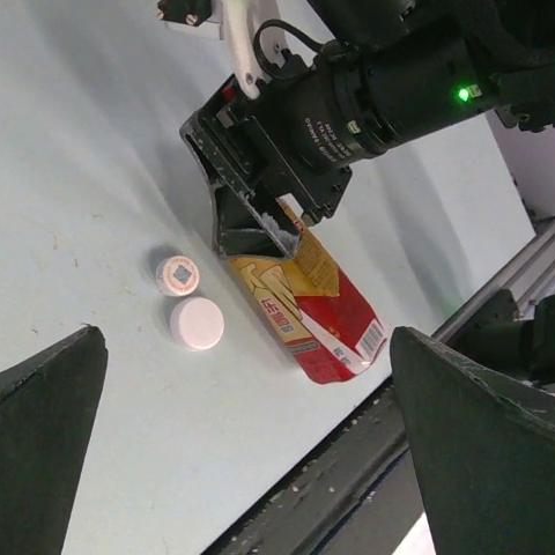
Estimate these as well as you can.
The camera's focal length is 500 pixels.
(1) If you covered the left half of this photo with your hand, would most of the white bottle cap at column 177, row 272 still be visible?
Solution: no
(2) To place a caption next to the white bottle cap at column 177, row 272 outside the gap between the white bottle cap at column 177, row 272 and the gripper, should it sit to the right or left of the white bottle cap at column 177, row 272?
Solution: left
